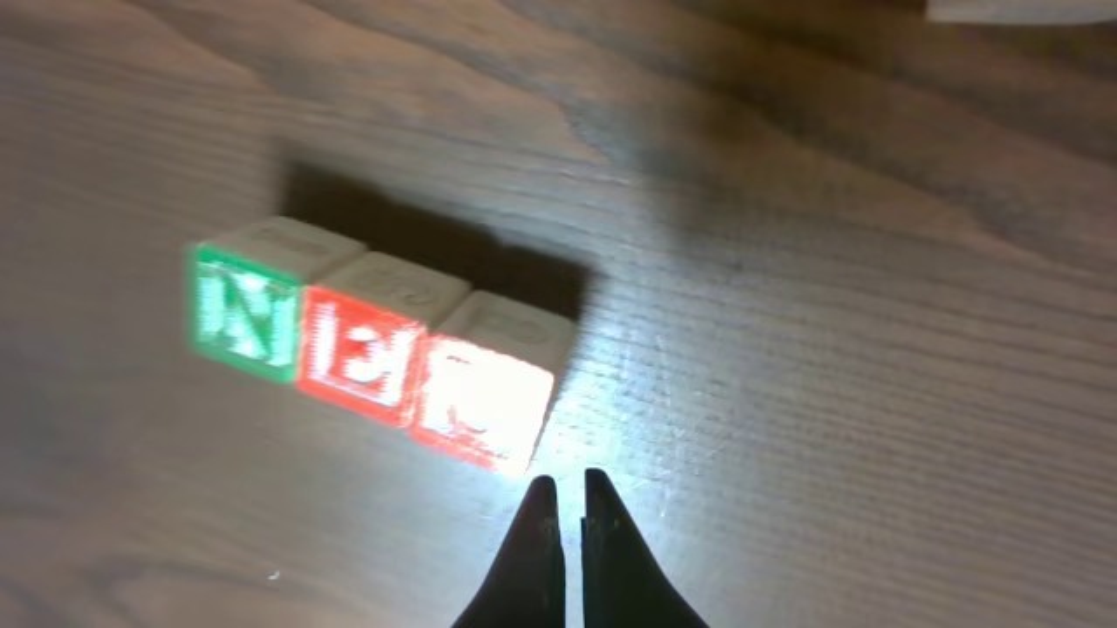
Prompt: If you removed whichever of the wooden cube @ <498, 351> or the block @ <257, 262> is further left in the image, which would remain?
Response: the wooden cube

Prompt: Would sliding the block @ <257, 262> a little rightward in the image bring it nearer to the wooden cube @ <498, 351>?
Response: yes

